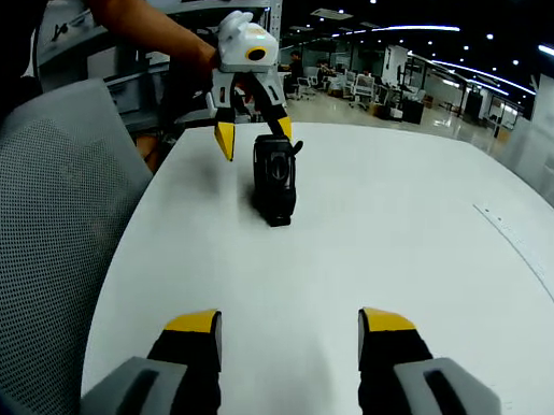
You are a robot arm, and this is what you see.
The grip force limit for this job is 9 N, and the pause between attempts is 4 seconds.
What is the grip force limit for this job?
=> The grip force limit for this job is 9 N.
Compute the norm of the vector from the tape measure at pixel 274,179 to point 114,79. [centimeters] No need to be exact. Say it as you would aloud.
=> One hundred fifty-two centimetres
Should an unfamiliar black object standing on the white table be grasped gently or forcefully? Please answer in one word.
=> Gently
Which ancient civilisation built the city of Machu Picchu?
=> The Inca civilisation
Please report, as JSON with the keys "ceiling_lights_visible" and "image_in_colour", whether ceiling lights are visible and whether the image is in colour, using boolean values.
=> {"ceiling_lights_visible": true, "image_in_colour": true}
Determine whether point 241,283 or the tape measure at pixel 274,179 is closer to the camera.
=> Point 241,283
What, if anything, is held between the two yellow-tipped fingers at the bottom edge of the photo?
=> Nothing is held between those two fingers.
